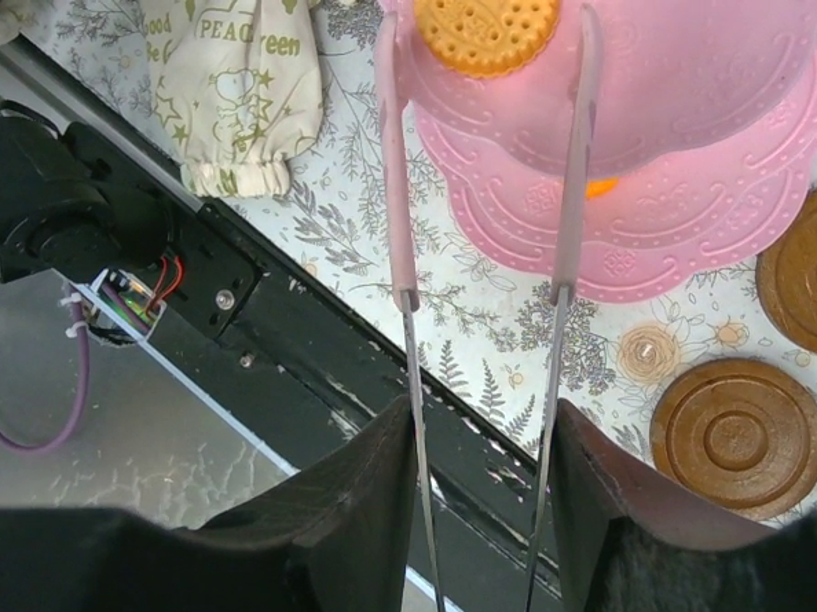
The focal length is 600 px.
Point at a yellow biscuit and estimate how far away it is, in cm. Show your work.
Pixel: (486, 35)
Edge pixels: (424, 38), (548, 38)
Size in the image = 548 - 424 = 124 px
Real size: about 4.1 cm
Distance = focal length * real size / size in the image = 600 * 4.1 / 124 = 19.8 cm
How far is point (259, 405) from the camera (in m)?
0.46
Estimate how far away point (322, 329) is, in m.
0.45
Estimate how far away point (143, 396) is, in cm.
48.5
